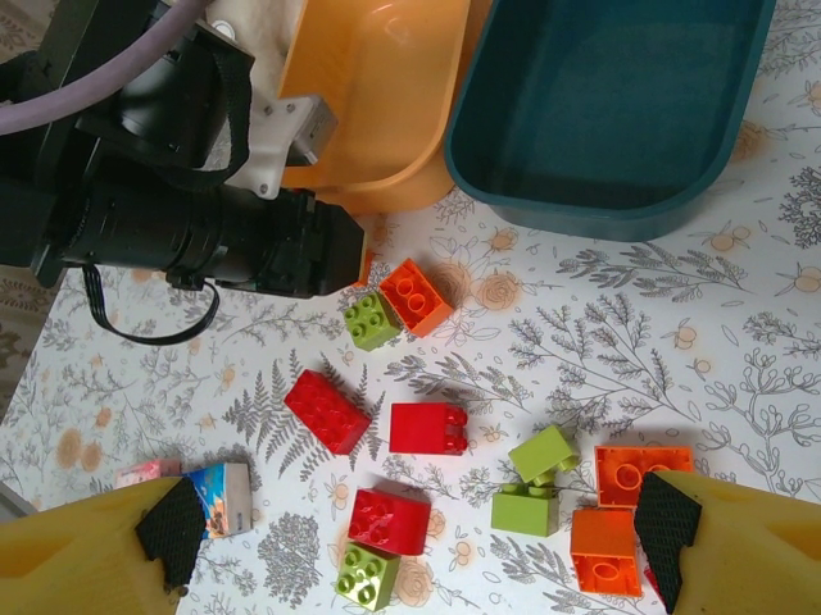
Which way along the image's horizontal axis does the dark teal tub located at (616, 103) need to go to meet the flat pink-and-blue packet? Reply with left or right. Left.
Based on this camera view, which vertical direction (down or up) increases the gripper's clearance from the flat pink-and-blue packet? Up.
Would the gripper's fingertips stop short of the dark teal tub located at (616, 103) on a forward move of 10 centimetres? Yes.
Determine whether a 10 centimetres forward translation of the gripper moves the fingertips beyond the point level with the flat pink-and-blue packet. No.
